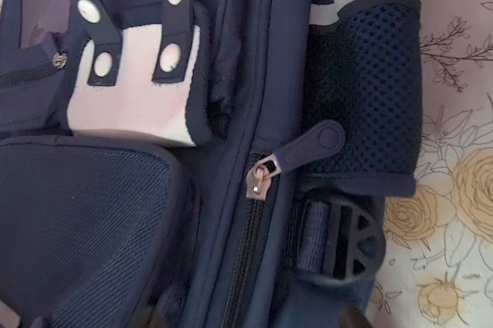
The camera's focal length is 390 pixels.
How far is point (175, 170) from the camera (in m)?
0.17
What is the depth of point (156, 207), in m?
0.17
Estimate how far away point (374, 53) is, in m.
0.16
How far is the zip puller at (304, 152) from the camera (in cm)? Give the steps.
Physical size ≈ 4.6 cm
Opposite edges: (246, 190), (343, 128)
Apparent size = √((343 − 246)² + (190 − 128)²) = 115 px
Distance from the camera = focal length × physical size / apparent size = 390 × 4.6 / 115 = 15.6 cm
